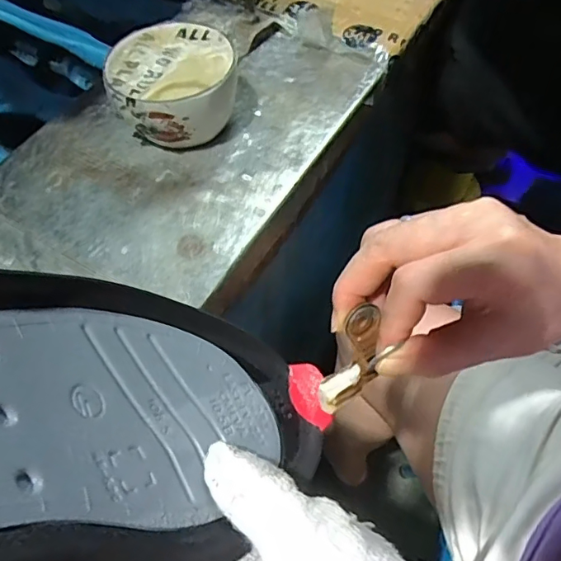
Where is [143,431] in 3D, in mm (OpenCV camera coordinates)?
(-54, 59, 200)

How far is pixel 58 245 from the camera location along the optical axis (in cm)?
40.0

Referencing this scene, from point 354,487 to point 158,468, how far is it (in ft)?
2.477

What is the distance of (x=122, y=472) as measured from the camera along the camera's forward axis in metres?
0.179

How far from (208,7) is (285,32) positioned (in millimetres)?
107

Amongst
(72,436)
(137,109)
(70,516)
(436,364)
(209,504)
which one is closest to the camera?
(70,516)

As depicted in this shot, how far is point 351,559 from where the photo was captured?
0.182 m

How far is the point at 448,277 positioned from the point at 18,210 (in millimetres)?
362

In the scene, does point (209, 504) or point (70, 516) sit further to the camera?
point (209, 504)

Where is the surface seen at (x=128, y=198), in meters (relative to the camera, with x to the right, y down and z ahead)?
(-0.126, -0.068, 0.423)

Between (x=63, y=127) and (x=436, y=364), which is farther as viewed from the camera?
(x=63, y=127)

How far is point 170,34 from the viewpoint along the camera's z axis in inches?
17.34

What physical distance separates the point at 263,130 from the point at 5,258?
0.237m

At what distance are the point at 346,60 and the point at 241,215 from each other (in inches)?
8.52

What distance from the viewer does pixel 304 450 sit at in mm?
254

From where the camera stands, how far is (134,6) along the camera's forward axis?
701 millimetres

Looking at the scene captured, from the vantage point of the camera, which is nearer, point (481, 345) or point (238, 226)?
point (481, 345)

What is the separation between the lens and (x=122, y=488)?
0.569ft

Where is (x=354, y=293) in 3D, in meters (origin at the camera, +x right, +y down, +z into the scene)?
(0.033, 0.006, 0.230)

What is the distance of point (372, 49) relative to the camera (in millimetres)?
510

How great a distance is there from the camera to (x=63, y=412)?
0.175 meters

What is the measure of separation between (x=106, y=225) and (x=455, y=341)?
0.292 meters

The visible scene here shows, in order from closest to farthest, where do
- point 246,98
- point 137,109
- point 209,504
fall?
1. point 209,504
2. point 137,109
3. point 246,98
